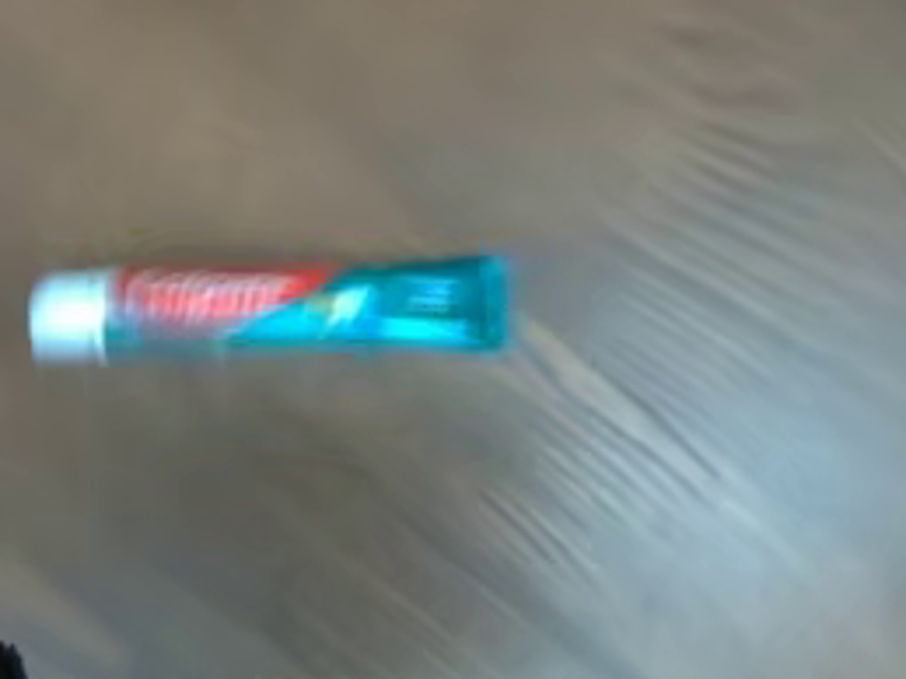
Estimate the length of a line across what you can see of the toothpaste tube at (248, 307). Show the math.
True size: about 15.1 cm
Edges: (29, 312), (505, 303)
Size in pixels = sqrt((505 - 29)^2 + (312 - 303)^2) = 476 px
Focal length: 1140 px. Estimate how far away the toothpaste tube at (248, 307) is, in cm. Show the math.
Distance from the camera = focal length * true size / size in pixels = 1140 * 15.1 / 476 = 36.2 cm
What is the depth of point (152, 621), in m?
0.360
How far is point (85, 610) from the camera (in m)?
0.358
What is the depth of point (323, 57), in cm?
39.0
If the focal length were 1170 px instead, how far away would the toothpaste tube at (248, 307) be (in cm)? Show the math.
Distance from the camera = focal length * true size / size in pixels = 1170 * 15.1 / 476 = 37.1 cm
